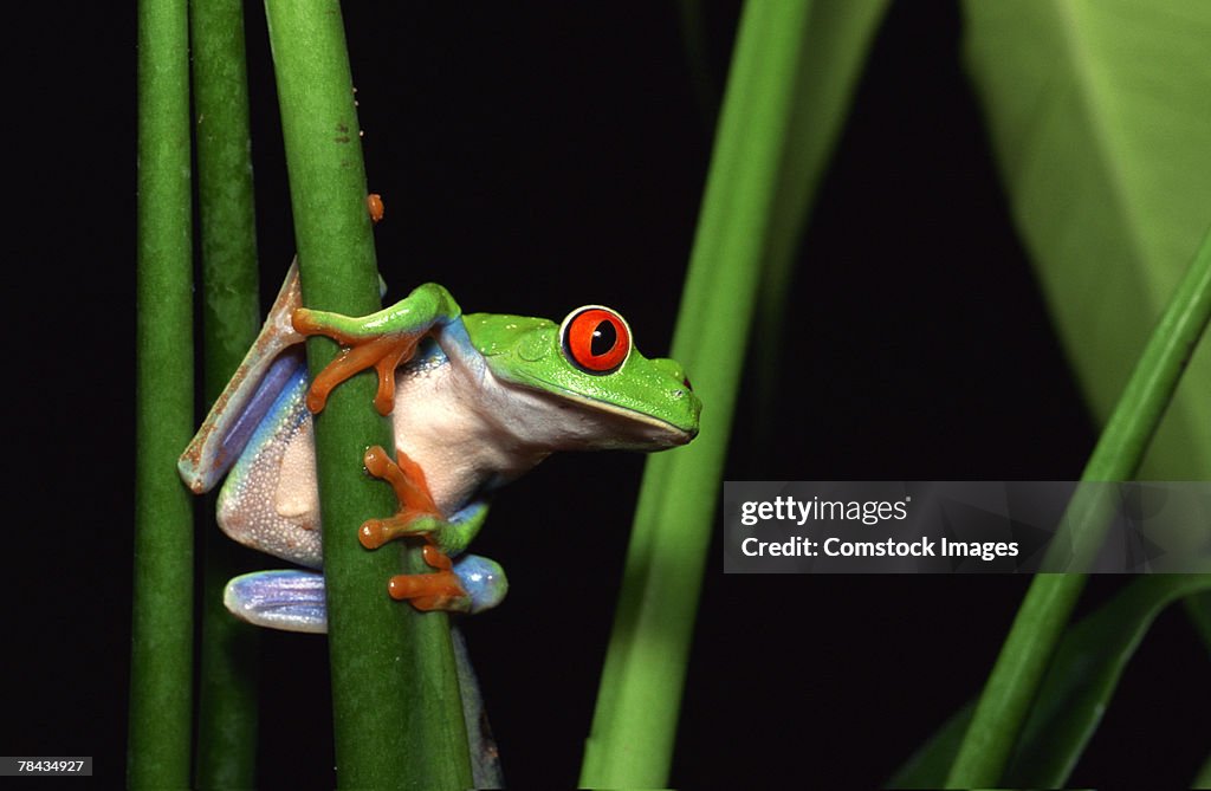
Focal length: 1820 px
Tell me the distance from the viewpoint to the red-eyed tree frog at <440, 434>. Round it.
From the viewpoint of this photo, the red-eyed tree frog at <440, 434> is 0.20 metres away.
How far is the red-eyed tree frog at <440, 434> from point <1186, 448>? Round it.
The vector from the red-eyed tree frog at <440, 434> to point <1186, 448> has a length of 0.08 metres.
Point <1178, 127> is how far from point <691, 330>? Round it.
From point <691, 330> to point <1178, 127> it is 0.06 metres.
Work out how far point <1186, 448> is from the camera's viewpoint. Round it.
Seen from the camera, point <1186, 448> lies at a depth of 0.19 metres.
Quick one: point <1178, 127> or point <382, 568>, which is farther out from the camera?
When point <382, 568> and point <1178, 127> are compared by camera distance, the farther is point <1178, 127>.
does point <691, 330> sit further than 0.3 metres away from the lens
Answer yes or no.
no
